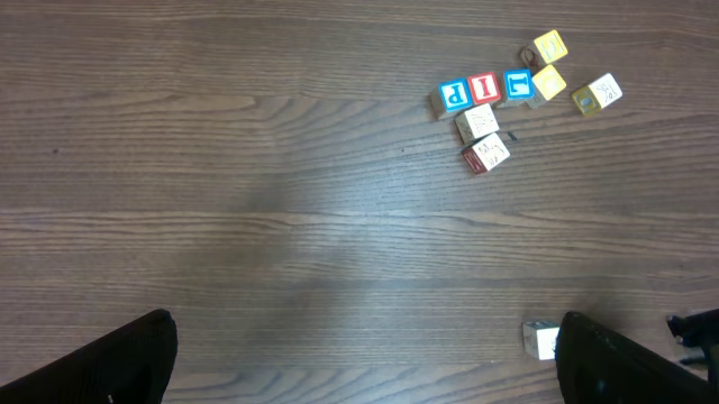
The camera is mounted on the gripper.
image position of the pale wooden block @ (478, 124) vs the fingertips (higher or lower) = higher
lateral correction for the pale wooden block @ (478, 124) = 12.1 cm to the right
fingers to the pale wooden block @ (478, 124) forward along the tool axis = 30.4 cm
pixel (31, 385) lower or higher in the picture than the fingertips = lower
